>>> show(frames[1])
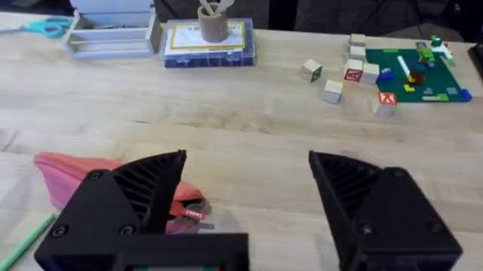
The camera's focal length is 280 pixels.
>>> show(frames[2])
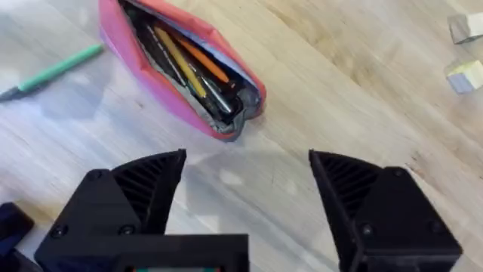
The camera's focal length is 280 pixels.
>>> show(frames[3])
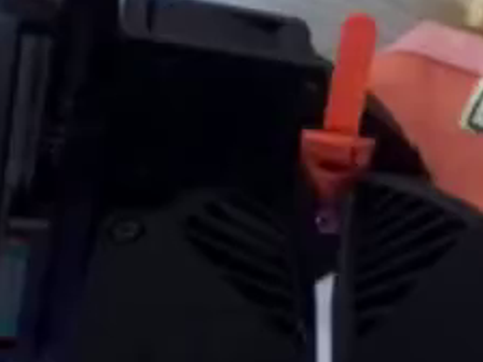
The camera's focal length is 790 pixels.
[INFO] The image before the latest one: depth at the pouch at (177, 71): 0.338 metres
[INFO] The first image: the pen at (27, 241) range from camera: 0.378 metres
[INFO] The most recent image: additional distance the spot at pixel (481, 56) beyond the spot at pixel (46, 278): 0.061 metres
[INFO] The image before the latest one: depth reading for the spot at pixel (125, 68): 0.367 metres
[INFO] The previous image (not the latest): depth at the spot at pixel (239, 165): 0.375 metres
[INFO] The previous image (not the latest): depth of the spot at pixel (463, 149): 0.401 metres
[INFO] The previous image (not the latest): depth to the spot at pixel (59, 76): 0.361 metres
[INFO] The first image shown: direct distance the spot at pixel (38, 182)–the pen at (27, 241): 0.098 metres
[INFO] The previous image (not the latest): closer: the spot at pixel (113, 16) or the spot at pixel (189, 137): the spot at pixel (113, 16)
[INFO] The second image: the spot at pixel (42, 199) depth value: 0.355 metres
